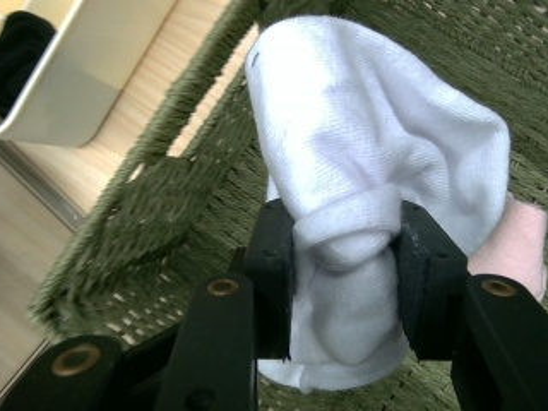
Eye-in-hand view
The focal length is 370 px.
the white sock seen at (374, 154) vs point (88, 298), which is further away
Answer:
Point (88, 298)
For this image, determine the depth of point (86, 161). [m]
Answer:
About 0.301 metres
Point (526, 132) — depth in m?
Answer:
About 0.232 metres
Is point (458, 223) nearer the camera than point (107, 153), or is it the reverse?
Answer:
Point (458, 223)
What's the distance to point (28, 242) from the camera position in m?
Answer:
About 0.310 metres
